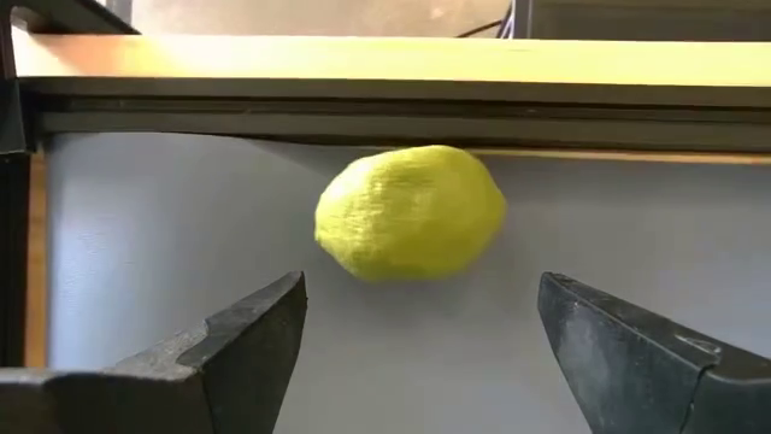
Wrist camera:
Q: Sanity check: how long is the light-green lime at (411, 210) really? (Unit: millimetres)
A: Around 61 millimetres, longest side.
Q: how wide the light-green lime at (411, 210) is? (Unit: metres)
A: Looks like 0.039 metres.
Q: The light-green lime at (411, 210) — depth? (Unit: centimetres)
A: 11.1 centimetres from the camera.
